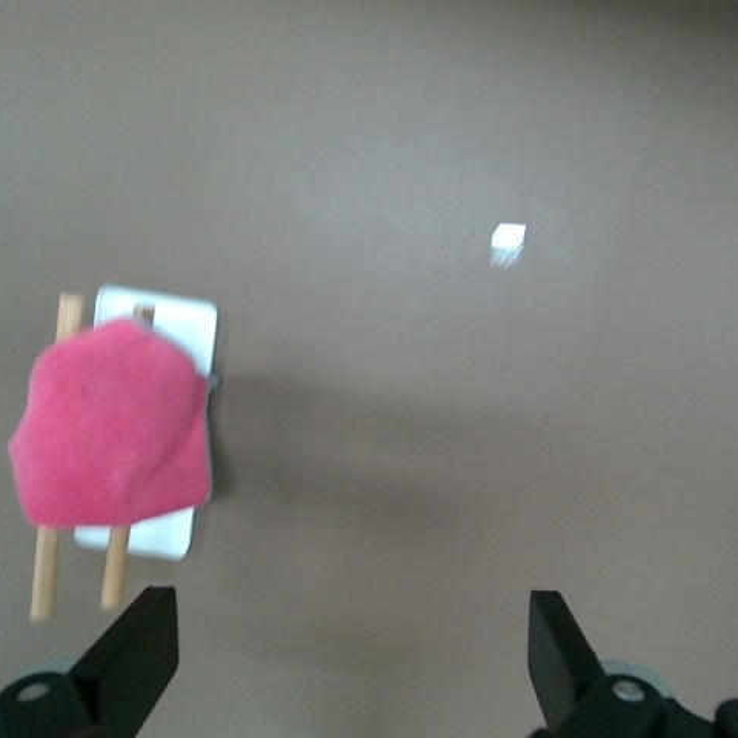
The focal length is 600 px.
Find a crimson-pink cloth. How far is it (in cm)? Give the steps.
Location: (109, 438)
Edge pixels: (104, 324), (111, 525)
Apparent size = √((111 − 104)² + (525 − 324)²) = 201 px
Real size ≈ 14.7 cm
Distance from the camera = focal length × real size / apparent size = 600 × 14.7 / 201 = 43.9 cm
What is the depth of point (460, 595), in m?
0.583
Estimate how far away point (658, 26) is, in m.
0.508
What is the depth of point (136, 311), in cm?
43.0
